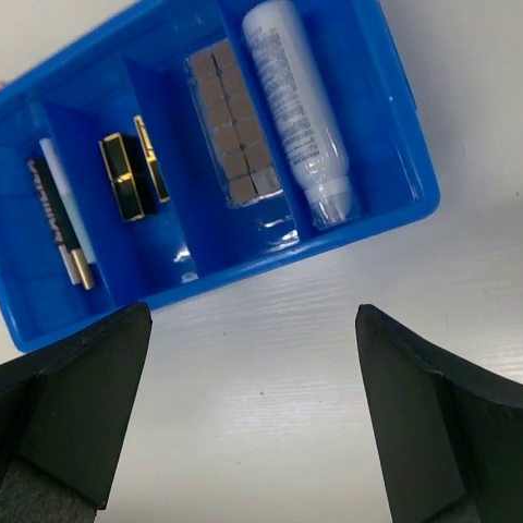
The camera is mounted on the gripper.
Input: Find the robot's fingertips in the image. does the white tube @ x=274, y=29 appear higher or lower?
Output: In the image, the white tube @ x=274, y=29 appears higher than the robot's fingertips.
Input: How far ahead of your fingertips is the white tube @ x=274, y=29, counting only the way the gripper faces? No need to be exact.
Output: 9 in more.
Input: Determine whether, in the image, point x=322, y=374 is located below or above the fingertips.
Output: In the image, point x=322, y=374 is below the fingertips.
